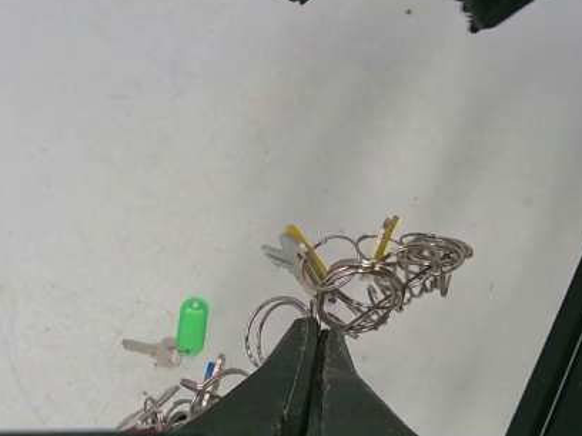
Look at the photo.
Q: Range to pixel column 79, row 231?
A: 0.518 m
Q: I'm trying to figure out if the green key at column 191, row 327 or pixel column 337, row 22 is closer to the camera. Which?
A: the green key at column 191, row 327
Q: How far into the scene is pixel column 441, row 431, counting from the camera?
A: 0.411 m
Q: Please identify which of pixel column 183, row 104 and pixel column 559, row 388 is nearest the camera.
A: pixel column 559, row 388
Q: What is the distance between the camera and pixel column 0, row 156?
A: 0.560 m
